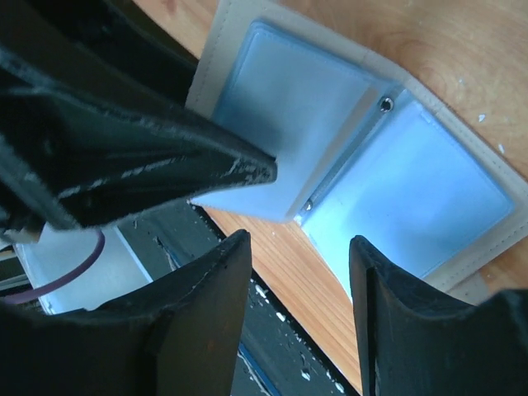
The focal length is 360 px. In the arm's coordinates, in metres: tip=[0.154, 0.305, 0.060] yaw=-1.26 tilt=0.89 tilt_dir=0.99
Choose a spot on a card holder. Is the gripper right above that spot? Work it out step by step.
Card holder: at (393, 177)
Spot straight below the gripper: (352, 216)
Error right in the picture ≈ 0.022 m
Error up in the picture ≈ 0.022 m
Picture right, in the arm's axes = (cos(yaw), sin(yaw)) = (cos(-1.26), sin(-1.26)) = (0.306, -0.952)
Picture up, in the arm's axes = (-sin(yaw), cos(yaw)) = (0.952, 0.306)
Move = error right * picture right + error up * picture up = 0.022 * (0.306, -0.952) + 0.022 * (0.952, 0.306) = (0.028, -0.014) m
Target = tip + move = (0.154, 0.305) + (0.028, -0.014) = (0.182, 0.291) m
Distance to move = sqrt(0.028^2 + (-0.014)^2) = 0.031 m
Lined up (within 0.02 m)? 0.031 >= 0.02, so no
